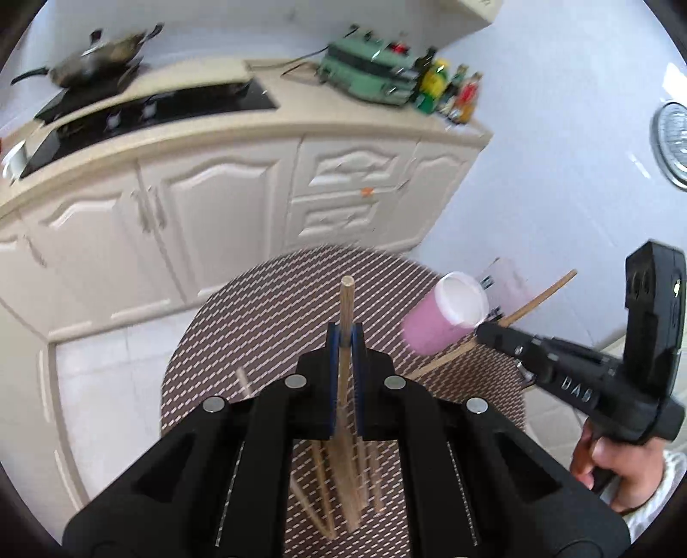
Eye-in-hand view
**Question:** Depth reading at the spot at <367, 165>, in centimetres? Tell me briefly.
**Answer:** 78.5 centimeters or so.

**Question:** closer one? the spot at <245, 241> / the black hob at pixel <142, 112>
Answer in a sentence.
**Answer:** It's the black hob at pixel <142, 112>.

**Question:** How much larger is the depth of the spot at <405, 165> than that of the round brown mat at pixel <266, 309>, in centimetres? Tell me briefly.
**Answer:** Roughly 50.3 centimeters farther from the camera.

